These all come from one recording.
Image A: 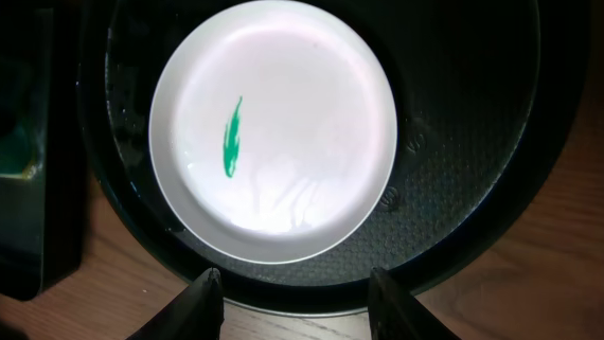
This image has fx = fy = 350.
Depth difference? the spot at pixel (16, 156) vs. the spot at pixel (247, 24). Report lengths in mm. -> The front-to-back separation from the spot at pixel (247, 24) back to the spot at pixel (16, 156) is 64 mm.
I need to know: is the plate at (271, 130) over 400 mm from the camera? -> no
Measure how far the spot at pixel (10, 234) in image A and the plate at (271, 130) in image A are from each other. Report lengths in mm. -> The real-world distance between the spot at pixel (10, 234) in image A and the plate at (271, 130) in image A is approximately 308 mm.
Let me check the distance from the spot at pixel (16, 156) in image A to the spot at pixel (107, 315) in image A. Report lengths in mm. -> The spot at pixel (16, 156) in image A and the spot at pixel (107, 315) in image A sit about 174 mm from each other.
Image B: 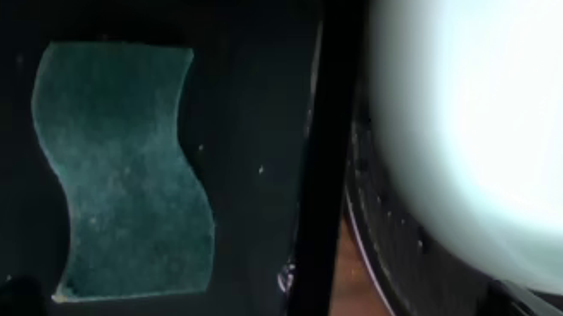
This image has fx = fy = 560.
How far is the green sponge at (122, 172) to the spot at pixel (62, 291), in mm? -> The green sponge at (122, 172) and the spot at pixel (62, 291) sit about 61 mm from each other.
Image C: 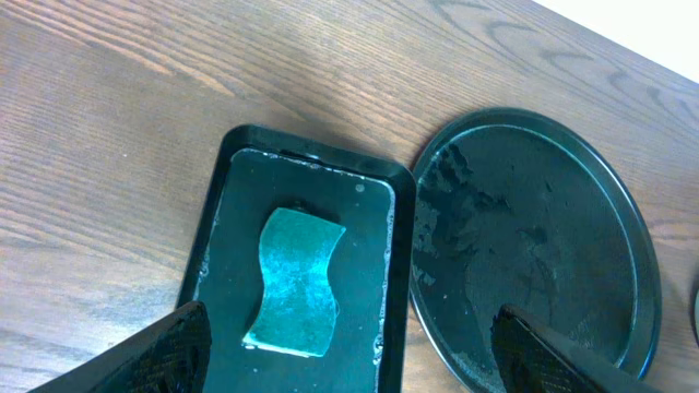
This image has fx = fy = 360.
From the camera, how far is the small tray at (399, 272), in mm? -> From the viewpoint of this photo, the small tray at (399, 272) is 349 mm away.
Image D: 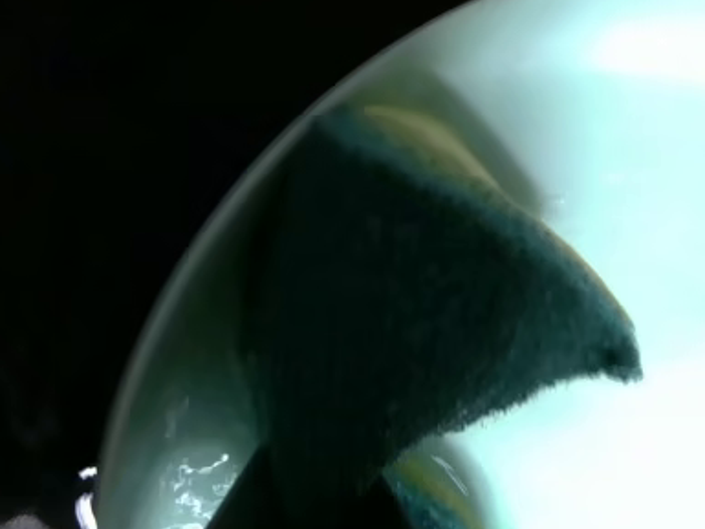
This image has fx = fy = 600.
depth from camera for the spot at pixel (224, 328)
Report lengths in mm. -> From the viewpoint of this photo, the spot at pixel (224, 328) is 94 mm away.
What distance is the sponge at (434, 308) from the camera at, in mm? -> Seen from the camera, the sponge at (434, 308) lies at a depth of 75 mm.
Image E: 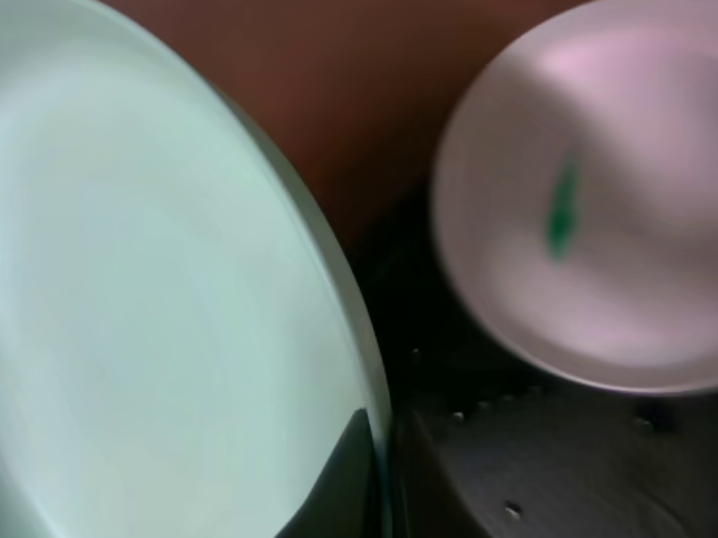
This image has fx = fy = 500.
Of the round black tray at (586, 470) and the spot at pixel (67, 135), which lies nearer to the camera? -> Of the two, the round black tray at (586, 470) and the spot at pixel (67, 135), the one nearest the camera is the spot at pixel (67, 135).
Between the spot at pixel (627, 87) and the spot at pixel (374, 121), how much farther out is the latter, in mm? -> How much farther the spot at pixel (374, 121) is than the spot at pixel (627, 87) from the camera: 84 mm.
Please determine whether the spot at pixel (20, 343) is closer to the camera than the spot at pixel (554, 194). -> yes
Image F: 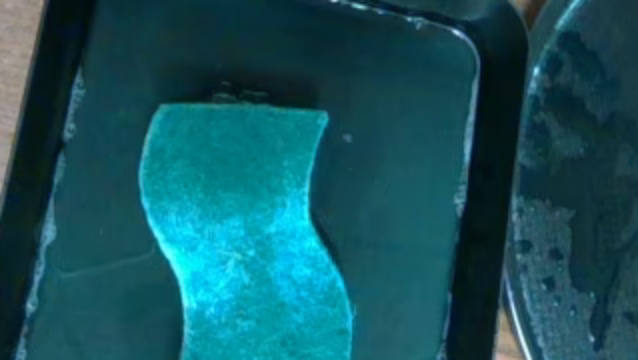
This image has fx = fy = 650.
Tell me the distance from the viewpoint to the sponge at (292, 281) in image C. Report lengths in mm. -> The distance from the camera to the sponge at (292, 281) in image C is 299 mm.
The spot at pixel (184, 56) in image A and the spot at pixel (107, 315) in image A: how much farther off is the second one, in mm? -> The range offset of the spot at pixel (107, 315) in image A beyond the spot at pixel (184, 56) in image A is 66 mm.
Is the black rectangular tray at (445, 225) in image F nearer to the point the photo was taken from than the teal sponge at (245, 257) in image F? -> no
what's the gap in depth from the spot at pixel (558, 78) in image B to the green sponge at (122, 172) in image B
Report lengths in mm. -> Measured from the camera, the green sponge at (122, 172) in image B sits behind the spot at pixel (558, 78) in image B by 96 mm.
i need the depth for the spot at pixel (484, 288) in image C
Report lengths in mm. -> The spot at pixel (484, 288) in image C appears at a camera distance of 384 mm.
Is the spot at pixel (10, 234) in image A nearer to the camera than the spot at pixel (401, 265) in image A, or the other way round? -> Of the spot at pixel (401, 265) in image A and the spot at pixel (10, 234) in image A, the lower depth value goes to the spot at pixel (401, 265) in image A.
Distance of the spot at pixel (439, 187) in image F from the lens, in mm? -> The depth of the spot at pixel (439, 187) in image F is 297 mm.
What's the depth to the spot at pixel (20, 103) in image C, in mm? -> The depth of the spot at pixel (20, 103) in image C is 297 mm.
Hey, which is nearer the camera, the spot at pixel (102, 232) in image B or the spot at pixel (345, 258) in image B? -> Weighing the spot at pixel (102, 232) in image B against the spot at pixel (345, 258) in image B for camera distance, the nearer is the spot at pixel (102, 232) in image B.
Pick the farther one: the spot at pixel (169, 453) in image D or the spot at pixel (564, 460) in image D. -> Of the two, the spot at pixel (169, 453) in image D and the spot at pixel (564, 460) in image D, the farther is the spot at pixel (564, 460) in image D.
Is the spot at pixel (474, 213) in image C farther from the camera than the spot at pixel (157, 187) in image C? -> yes
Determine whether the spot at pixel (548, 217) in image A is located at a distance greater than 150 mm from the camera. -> yes
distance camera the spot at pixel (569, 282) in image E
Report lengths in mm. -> The spot at pixel (569, 282) in image E appears at a camera distance of 241 mm.
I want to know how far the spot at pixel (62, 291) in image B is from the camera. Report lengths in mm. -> The distance from the camera to the spot at pixel (62, 291) in image B is 262 mm.
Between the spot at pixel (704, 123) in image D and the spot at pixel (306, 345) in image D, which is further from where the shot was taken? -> Between the spot at pixel (306, 345) in image D and the spot at pixel (704, 123) in image D, the more distant from the lens is the spot at pixel (704, 123) in image D.
